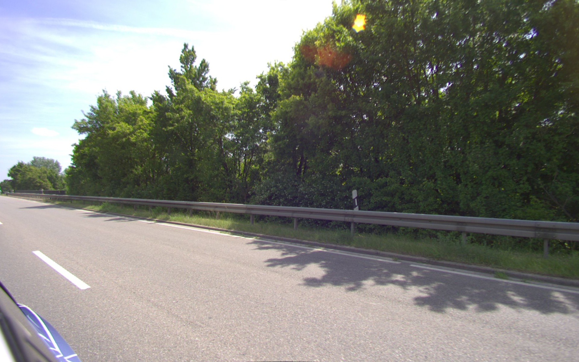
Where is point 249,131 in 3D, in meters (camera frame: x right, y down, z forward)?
(-1.79, -2.35, 14.99)

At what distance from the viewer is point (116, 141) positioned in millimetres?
25972

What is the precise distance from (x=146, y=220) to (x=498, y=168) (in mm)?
13024

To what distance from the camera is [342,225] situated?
10.5 meters

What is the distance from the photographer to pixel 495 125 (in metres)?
8.75

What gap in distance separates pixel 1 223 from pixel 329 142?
47.3 feet

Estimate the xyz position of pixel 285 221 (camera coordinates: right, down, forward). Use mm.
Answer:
(6, 1647, 12313)

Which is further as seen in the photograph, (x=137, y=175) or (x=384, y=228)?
(x=137, y=175)

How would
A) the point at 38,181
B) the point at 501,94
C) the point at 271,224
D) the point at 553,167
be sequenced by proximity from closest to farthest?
the point at 501,94, the point at 553,167, the point at 271,224, the point at 38,181

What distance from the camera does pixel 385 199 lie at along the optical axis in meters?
9.29

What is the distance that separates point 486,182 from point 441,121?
2.06 m

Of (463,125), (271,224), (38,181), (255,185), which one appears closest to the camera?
(463,125)

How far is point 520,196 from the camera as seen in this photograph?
7.89 meters

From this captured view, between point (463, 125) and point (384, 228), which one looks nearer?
point (463, 125)

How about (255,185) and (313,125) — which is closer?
(313,125)

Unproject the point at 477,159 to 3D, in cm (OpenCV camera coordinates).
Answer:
(546, -58, 855)

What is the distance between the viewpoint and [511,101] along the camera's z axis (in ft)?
27.5

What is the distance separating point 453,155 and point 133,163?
78.4 ft

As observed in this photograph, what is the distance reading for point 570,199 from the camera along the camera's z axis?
7.35m

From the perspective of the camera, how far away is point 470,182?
8.52m

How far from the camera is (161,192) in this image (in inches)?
822

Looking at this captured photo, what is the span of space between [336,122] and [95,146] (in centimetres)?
2368

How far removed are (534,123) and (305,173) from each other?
9050mm
